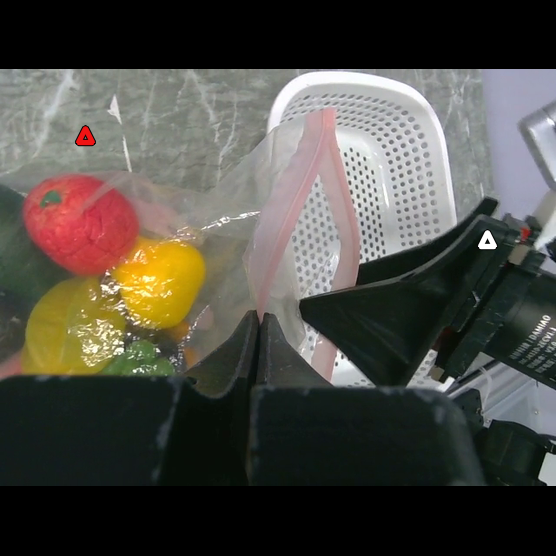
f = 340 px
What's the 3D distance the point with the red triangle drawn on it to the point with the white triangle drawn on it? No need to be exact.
Approx. 32 cm
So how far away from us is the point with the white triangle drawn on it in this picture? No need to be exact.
Approx. 14 cm
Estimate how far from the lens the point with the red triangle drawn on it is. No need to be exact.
Approx. 30 cm
